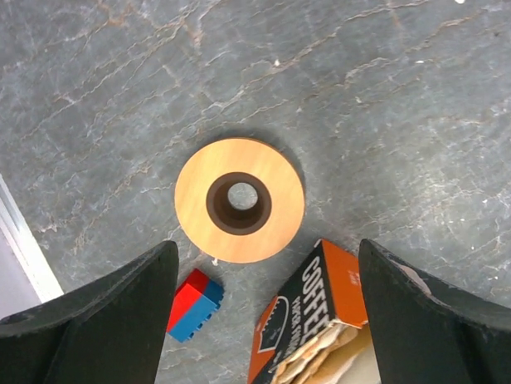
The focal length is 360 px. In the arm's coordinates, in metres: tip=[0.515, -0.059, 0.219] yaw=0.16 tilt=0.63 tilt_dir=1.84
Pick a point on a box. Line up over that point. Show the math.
Box: at (318, 301)
Going straight down, the gripper lands at: (284, 171)
Gap right in the picture ~ 0.029 m
Gap up in the picture ~ -0.092 m
Picture right, in the arm's axes = (cos(yaw), sin(yaw)) = (cos(0.16), sin(0.16)) = (0.987, 0.159)
Picture up, in the arm's axes = (-sin(yaw), cos(yaw)) = (-0.159, 0.987)
Move = gap right * picture right + gap up * picture up = 0.029 * (0.987, 0.159) + (-0.092) * (-0.159, 0.987) = (0.043, -0.086) m
Target = tip + move = (0.515, -0.059) + (0.043, -0.086) = (0.558, -0.145) m
Length of the move = sqrt(0.043**2 + (-0.086)**2) = 0.096 m
Already lined up (within 0.02 m)? 0.096 >= 0.02, so no
